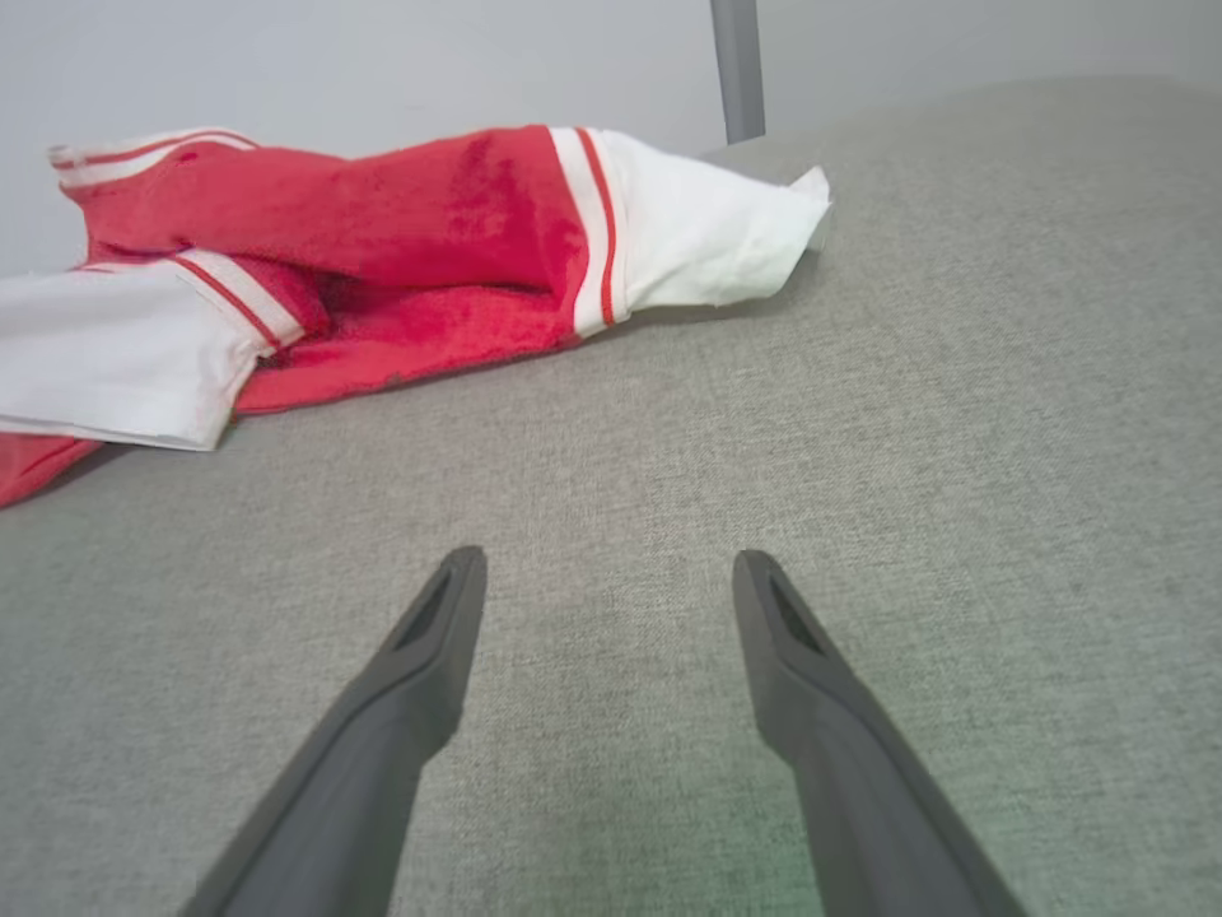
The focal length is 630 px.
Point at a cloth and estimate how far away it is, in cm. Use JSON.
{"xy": [486, 243], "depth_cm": 23.2}
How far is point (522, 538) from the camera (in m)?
0.180
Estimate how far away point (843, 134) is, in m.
0.316
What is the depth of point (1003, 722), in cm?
12.5
